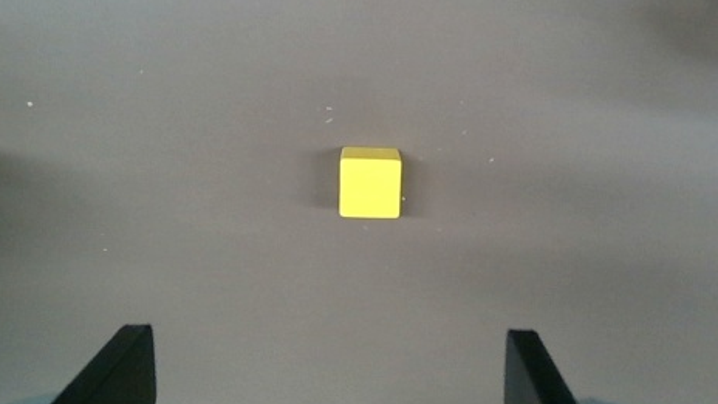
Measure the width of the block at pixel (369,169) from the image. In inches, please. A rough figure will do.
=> 2 inches
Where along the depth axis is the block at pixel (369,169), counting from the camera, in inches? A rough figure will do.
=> 19 inches
